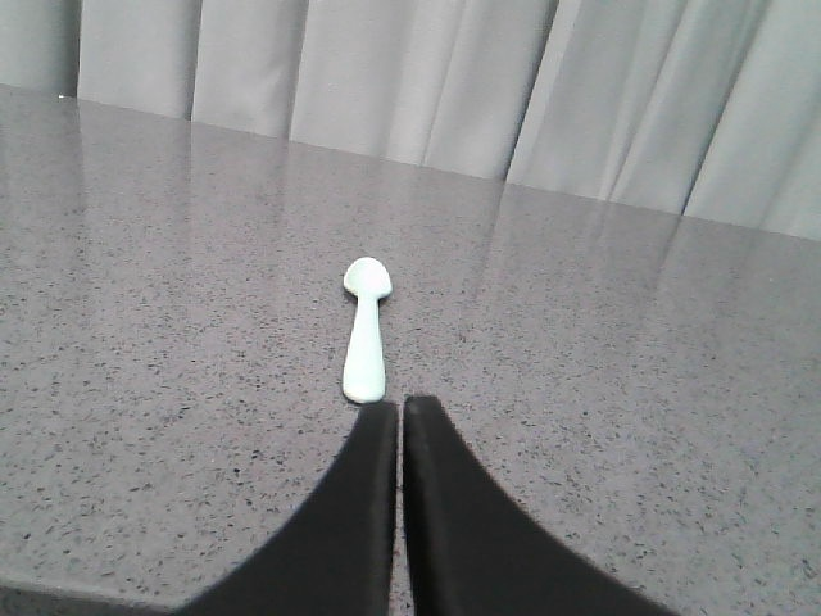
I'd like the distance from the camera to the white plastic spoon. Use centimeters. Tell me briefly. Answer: Estimated at 42.2 centimetres.
